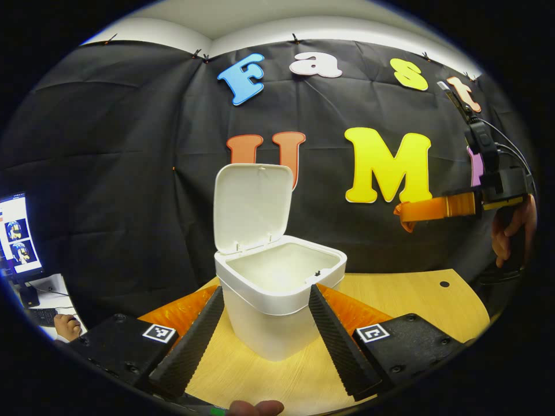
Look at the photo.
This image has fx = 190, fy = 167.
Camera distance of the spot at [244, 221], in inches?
14.3

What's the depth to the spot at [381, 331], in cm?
5.8

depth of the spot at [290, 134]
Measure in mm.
636

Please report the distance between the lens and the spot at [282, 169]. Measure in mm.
397

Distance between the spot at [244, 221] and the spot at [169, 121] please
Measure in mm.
723

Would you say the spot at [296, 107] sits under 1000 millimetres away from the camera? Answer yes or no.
yes

